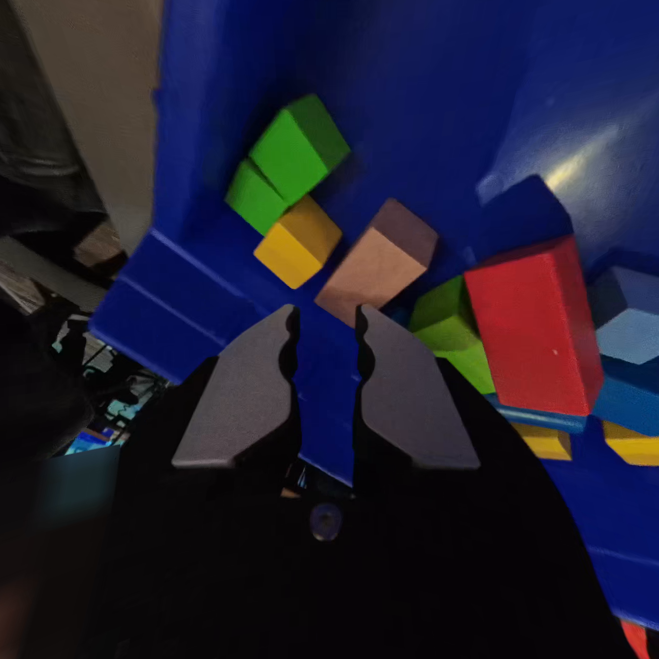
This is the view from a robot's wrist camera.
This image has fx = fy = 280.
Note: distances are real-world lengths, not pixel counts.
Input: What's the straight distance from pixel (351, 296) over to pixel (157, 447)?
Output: 10.4 cm
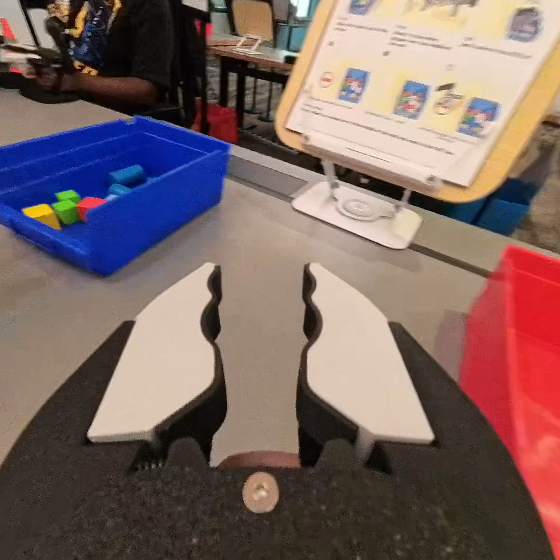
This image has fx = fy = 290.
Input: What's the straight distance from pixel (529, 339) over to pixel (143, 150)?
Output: 69.6 cm
